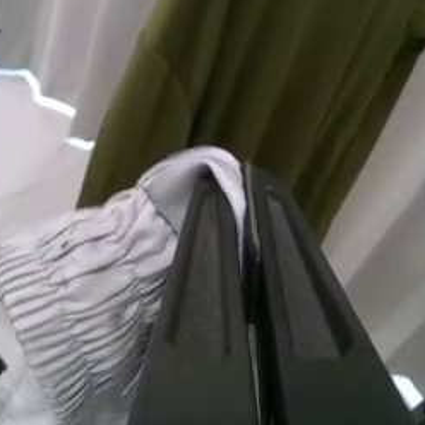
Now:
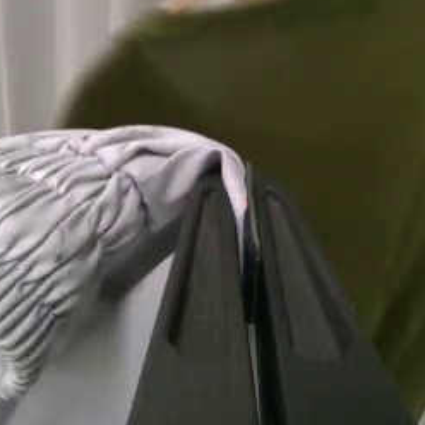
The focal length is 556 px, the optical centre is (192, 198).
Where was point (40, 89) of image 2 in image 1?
out of view
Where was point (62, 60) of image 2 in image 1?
out of view
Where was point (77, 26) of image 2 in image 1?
out of view
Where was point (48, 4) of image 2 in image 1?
out of view
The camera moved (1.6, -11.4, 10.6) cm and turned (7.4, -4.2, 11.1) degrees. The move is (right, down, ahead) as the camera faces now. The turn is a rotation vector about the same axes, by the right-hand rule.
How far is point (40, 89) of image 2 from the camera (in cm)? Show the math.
Match in image 1: out of view, so can't triangulate
Depth by eye ≈ 142.3 cm
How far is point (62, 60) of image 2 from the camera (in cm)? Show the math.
Match in image 1: out of view, so can't triangulate
Depth by eye ≈ 133.4 cm
